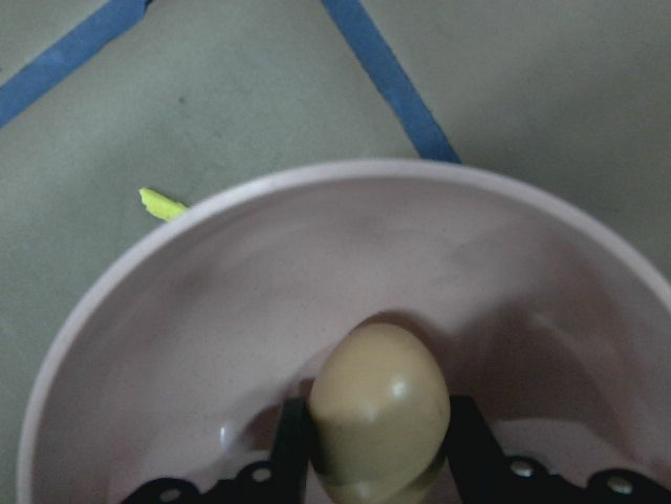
distance between the spot at pixel (604, 291) and the spot at pixel (577, 104) (cm) = 6
deeper object, the spot at pixel (471, 106) vs the spot at pixel (604, 291) = spot at pixel (471, 106)
the spot at pixel (199, 362) depth value (cm) = 15
depth to the spot at pixel (577, 104) (cm) = 15
farther one between the spot at pixel (323, 395) and the spot at pixel (104, 403) = spot at pixel (323, 395)
